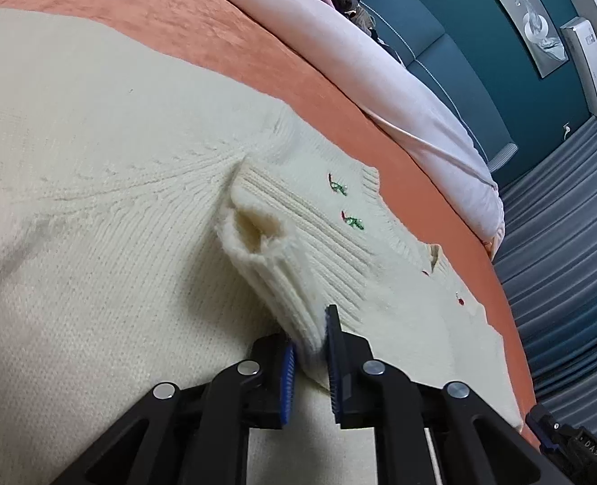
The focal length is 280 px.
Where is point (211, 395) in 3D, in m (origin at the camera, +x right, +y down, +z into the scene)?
(-0.023, 0.040, 0.062)

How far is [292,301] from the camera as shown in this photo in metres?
0.094

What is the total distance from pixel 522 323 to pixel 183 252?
5.882 ft

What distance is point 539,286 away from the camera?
1.189 metres

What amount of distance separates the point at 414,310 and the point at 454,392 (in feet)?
0.478

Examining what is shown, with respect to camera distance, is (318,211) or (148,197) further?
(318,211)

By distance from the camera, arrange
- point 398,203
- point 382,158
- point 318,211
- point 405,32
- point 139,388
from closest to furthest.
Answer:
1. point 139,388
2. point 318,211
3. point 398,203
4. point 382,158
5. point 405,32

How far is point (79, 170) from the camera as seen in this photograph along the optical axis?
0.084 meters

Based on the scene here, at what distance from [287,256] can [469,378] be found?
0.789ft

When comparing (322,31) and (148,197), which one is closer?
(148,197)

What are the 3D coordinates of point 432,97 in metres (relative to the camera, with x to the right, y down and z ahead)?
(0.443, -0.486, 0.760)

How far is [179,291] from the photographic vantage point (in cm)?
9.5

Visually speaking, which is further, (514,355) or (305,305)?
(514,355)

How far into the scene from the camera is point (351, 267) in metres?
0.163

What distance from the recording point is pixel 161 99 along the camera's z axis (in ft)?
0.454

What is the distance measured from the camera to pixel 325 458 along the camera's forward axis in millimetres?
94

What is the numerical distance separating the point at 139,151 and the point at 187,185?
3.0 centimetres

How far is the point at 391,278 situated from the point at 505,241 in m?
1.923

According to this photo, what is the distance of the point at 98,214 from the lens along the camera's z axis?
84mm

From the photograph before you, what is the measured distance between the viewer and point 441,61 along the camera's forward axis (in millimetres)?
1169

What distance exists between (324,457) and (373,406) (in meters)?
0.058

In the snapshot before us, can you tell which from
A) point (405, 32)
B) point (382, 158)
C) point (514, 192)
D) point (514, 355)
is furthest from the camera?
point (514, 192)

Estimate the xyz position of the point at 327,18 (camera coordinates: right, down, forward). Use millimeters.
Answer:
(61, -520, 486)
